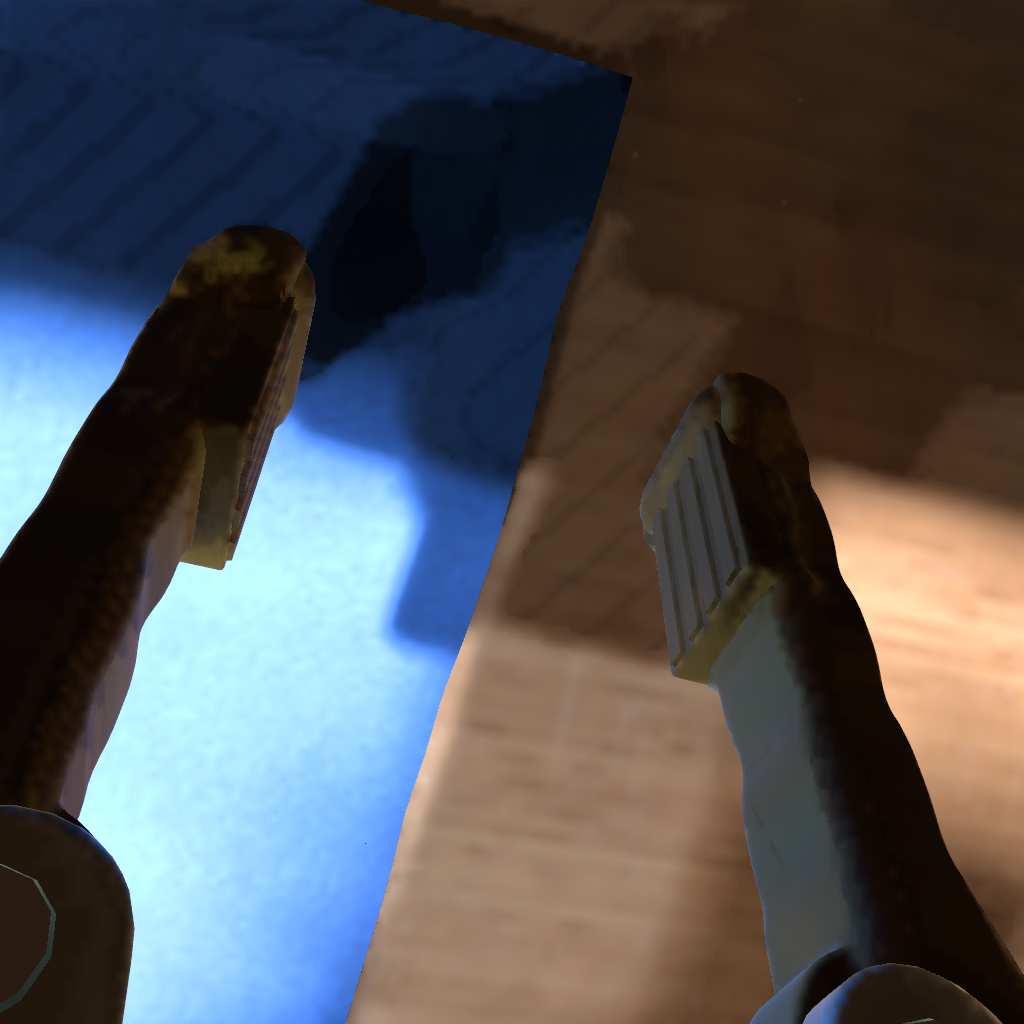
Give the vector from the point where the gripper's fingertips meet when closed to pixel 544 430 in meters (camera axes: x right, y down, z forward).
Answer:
(0.009, 0.003, 0.026)

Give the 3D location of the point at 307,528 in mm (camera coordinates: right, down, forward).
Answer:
(-33, 3, 150)

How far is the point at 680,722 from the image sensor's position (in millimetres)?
169

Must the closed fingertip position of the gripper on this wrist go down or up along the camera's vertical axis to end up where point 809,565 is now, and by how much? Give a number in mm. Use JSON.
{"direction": "down", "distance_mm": 23}

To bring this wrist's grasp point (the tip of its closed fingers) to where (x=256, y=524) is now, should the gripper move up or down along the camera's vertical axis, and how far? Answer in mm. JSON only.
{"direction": "down", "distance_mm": 19}

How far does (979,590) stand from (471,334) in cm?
10.9

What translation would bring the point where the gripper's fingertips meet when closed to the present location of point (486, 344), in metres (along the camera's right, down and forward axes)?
(-0.001, -0.011, 0.018)

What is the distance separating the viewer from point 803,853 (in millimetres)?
87

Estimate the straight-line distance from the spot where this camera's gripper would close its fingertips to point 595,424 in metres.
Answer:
0.033

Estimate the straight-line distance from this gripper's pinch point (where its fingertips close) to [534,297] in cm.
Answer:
2.8

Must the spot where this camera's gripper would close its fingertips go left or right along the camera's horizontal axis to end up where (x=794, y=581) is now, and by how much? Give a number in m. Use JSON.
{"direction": "right", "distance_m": 0.035}

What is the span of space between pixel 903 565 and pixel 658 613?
4.9cm

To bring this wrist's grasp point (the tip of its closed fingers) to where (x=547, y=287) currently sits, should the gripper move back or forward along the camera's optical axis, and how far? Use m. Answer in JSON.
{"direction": "forward", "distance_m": 0.019}

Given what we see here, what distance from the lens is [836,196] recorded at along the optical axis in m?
0.167

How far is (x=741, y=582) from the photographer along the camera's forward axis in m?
0.107

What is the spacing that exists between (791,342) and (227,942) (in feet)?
0.469

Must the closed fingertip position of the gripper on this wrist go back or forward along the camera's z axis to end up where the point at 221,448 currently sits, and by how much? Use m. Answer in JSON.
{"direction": "back", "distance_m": 0.039}

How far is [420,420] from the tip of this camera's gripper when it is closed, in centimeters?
2.2

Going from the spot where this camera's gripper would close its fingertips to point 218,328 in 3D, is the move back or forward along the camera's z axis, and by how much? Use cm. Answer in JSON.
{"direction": "back", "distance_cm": 2.9}

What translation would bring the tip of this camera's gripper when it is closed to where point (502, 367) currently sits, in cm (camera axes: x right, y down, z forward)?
(0.1, -0.7, 1.9)
